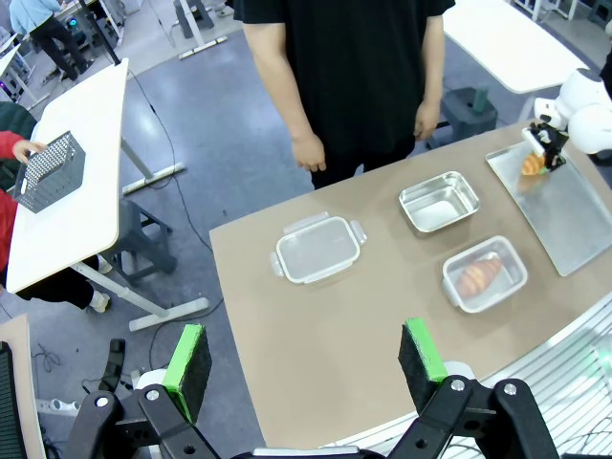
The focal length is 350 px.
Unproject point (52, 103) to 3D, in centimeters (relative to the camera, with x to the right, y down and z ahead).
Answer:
(-144.3, -74.5, 149.5)

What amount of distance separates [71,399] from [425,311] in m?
2.058

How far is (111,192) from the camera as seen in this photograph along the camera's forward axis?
104.7cm

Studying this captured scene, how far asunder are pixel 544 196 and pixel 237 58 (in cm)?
275.6

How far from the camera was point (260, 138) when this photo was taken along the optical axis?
2.237 m

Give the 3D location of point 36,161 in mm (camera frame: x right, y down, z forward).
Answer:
(-1120, -306, 1112)

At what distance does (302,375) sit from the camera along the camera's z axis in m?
0.708

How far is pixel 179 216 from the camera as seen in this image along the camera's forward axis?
6.707 feet

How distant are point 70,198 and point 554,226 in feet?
5.196

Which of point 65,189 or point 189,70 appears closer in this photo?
point 65,189

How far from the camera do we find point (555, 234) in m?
0.758

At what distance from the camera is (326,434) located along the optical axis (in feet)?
2.103

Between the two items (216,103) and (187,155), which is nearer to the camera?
(187,155)

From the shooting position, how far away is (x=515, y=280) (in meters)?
0.704

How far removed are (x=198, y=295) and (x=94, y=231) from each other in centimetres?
89.1

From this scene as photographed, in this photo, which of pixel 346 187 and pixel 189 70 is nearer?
pixel 346 187

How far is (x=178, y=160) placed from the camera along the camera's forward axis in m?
2.264

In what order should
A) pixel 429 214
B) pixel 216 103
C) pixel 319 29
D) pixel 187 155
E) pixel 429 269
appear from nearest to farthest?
pixel 319 29 → pixel 429 269 → pixel 429 214 → pixel 187 155 → pixel 216 103

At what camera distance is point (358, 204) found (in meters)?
0.879

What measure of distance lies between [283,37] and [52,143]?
1.060m

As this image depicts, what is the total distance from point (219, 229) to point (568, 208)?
3.223ft

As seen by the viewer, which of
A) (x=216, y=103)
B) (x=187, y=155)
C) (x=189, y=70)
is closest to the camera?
(x=187, y=155)

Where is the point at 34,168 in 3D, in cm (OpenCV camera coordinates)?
(-113.0, -27.5, 111.4)
